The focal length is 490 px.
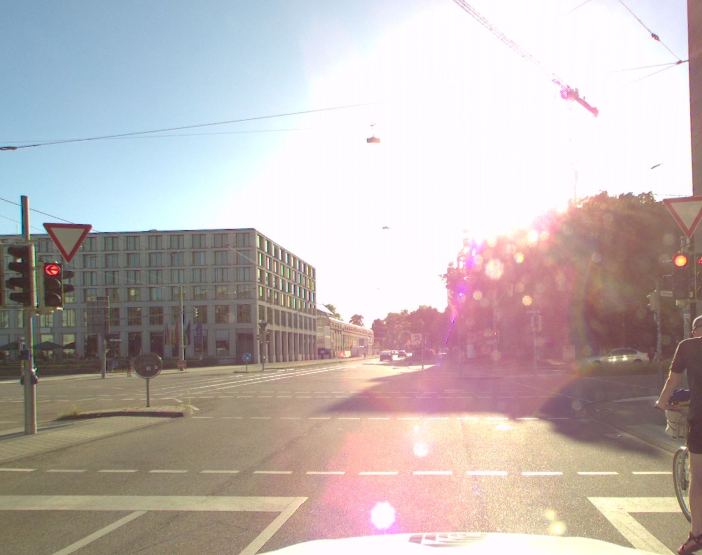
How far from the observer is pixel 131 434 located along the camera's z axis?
984cm

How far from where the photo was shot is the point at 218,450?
788 centimetres

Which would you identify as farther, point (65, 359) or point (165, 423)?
point (65, 359)

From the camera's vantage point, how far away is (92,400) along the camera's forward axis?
731 inches

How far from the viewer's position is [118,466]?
7.19 metres

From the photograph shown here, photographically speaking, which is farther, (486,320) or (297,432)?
(486,320)

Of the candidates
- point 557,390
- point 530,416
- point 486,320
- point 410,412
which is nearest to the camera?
point 530,416

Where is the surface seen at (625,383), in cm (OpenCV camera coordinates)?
(1130, 419, 1800)

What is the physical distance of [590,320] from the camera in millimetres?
40763

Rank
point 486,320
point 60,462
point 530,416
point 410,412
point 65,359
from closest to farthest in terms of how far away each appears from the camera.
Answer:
1. point 60,462
2. point 530,416
3. point 410,412
4. point 486,320
5. point 65,359

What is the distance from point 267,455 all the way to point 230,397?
10452 millimetres

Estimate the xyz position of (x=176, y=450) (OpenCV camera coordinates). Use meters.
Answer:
(-2.73, 2.76, 8.12)

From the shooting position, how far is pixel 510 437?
8036 mm

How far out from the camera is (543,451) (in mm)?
6882

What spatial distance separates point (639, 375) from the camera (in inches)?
827

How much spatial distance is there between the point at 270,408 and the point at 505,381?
1186cm

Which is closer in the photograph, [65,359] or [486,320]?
[486,320]

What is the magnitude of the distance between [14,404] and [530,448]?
1804cm

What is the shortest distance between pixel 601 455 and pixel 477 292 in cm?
4241

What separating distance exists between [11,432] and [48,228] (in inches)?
160

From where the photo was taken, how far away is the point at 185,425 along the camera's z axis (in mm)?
10821

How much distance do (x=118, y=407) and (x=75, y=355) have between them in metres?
80.0

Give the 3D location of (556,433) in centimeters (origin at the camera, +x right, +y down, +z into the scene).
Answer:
(387, 288, 834)
